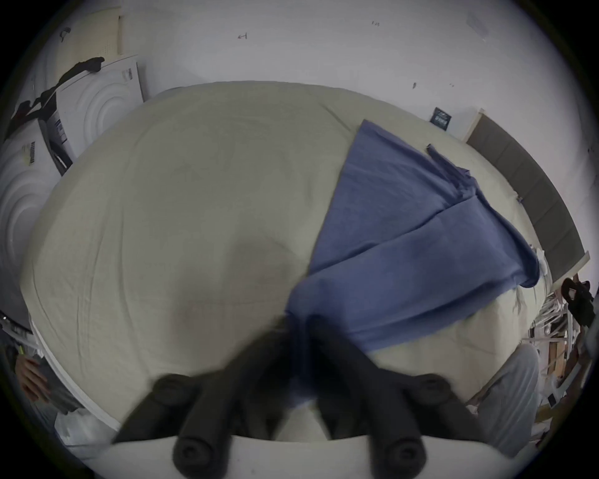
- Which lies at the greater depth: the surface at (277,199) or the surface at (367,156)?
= surface at (367,156)
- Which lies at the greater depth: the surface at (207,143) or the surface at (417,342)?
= surface at (207,143)
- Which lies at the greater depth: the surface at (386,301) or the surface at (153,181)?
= surface at (153,181)
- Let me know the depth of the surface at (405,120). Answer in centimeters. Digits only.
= 50.3
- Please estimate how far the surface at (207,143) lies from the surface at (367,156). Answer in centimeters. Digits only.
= 25.1
